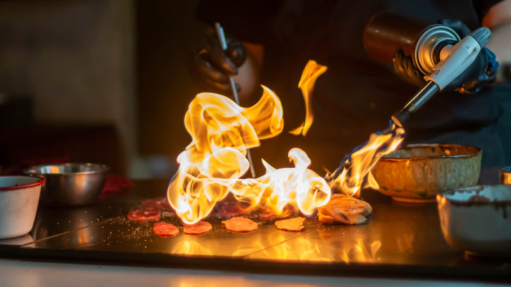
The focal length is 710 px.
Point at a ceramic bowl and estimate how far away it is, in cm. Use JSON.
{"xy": [426, 170], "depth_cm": 102.8}
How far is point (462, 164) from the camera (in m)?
1.031
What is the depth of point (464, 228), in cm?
80.7
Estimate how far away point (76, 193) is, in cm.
114.4
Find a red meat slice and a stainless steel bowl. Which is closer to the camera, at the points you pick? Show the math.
Red meat slice: at (240, 225), depth ~ 98.0 cm
Stainless steel bowl: at (70, 183), depth ~ 113.7 cm
Comparison: 98.0 < 113.7
Closer: red meat slice
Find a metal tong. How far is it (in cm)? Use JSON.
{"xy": [233, 86], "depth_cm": 133.1}
